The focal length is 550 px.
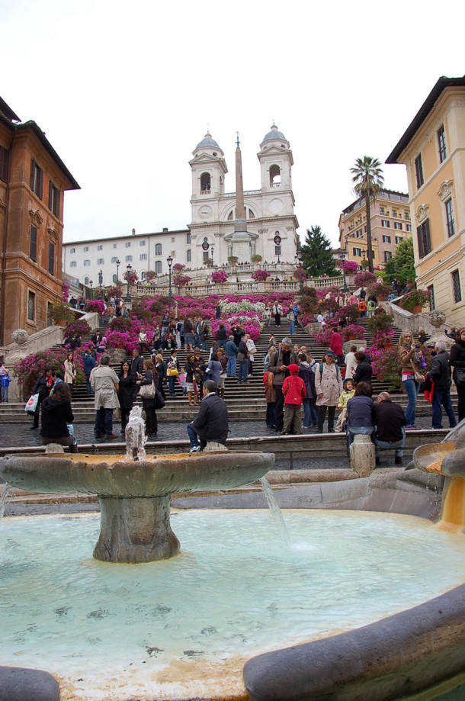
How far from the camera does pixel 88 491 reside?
4039 mm

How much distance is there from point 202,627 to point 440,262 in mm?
24886

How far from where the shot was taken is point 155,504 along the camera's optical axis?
412 centimetres

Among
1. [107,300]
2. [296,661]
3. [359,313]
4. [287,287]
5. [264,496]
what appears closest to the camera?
[296,661]

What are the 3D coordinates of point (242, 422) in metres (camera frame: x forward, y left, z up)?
(13.16, -0.24, -1.70)

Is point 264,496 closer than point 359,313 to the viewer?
Yes

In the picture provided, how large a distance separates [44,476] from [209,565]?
1.34 metres

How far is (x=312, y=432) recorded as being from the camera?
1073 centimetres

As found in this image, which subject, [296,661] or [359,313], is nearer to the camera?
[296,661]

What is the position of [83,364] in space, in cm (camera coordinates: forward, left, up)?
(1767, 475, -46)

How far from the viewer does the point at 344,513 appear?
5566 millimetres

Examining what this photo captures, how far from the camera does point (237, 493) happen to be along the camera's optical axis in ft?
21.9

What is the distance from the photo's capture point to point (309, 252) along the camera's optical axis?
65250 millimetres

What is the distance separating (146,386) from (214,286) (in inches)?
1425

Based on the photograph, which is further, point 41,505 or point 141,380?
point 141,380

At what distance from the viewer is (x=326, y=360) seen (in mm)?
10375

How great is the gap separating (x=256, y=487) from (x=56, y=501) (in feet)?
7.55

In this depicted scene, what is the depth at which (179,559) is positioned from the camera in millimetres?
4145

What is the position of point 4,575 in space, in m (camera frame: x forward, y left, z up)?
(3.84, 1.58, -1.56)

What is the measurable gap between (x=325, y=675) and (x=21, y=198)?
26.6 meters

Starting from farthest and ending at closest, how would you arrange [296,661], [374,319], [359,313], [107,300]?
[107,300] > [359,313] > [374,319] > [296,661]

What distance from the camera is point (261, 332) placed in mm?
28469

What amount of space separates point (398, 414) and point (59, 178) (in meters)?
28.2
